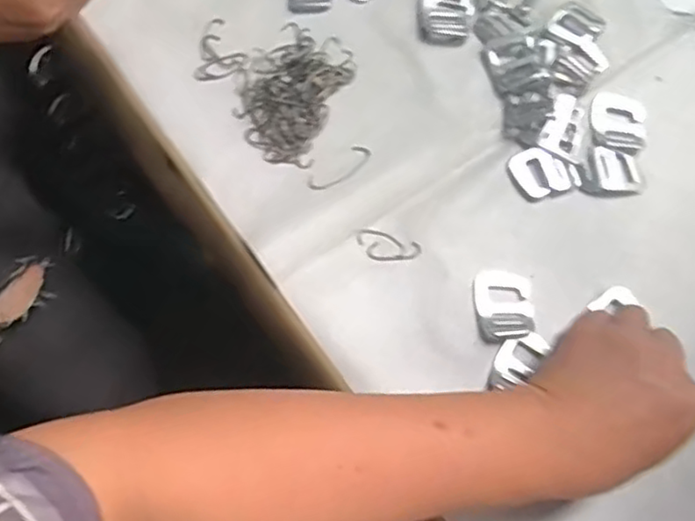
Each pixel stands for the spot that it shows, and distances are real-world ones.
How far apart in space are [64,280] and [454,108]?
1.230 feet

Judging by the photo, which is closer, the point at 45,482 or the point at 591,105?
the point at 45,482

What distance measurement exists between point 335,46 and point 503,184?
6.35 inches

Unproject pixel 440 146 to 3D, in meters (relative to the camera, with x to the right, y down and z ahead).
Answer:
(0.065, -0.080, 0.466)

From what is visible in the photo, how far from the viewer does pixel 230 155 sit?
1.483ft

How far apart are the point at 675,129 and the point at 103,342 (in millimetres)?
495

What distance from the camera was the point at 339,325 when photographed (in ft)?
1.379

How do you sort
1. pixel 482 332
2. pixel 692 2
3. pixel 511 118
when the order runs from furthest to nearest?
pixel 692 2
pixel 511 118
pixel 482 332

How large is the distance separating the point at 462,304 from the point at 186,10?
300 mm

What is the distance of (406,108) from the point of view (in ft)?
1.560

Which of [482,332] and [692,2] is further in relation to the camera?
[692,2]

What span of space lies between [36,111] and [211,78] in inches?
8.27

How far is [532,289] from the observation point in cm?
43.8

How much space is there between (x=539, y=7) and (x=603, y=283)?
0.217m

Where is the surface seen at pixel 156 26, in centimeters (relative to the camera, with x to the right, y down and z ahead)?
(-14.2, -17.4, 48.4)

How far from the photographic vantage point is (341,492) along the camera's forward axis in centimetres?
29.7

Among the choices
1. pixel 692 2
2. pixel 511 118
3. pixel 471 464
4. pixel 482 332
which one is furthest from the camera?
pixel 692 2

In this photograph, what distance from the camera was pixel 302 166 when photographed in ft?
1.504

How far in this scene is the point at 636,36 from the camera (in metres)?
0.505

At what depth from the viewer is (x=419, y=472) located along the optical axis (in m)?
0.302

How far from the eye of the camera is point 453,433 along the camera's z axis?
0.308m

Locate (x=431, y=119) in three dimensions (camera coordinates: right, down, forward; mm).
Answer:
(59, -100, 473)
